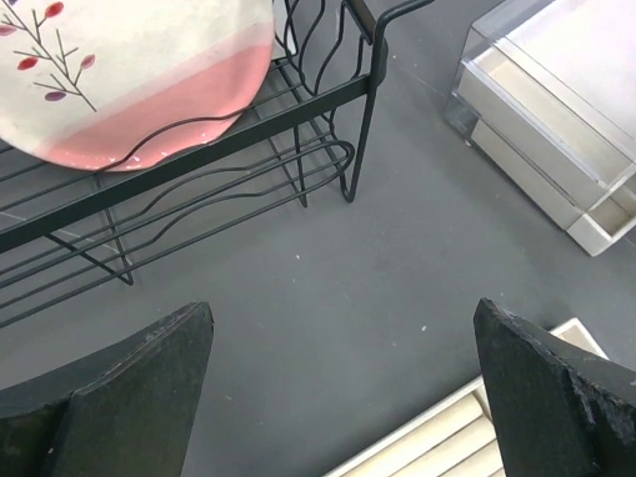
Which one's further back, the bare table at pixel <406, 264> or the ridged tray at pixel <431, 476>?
The bare table

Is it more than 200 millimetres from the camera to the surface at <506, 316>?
No

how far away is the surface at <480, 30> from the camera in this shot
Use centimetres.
About 32.8 centimetres

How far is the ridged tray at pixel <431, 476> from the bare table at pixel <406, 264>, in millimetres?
About 145 millimetres

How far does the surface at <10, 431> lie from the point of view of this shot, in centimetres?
About 6.3 centimetres

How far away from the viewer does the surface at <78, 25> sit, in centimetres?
About 31.0 centimetres

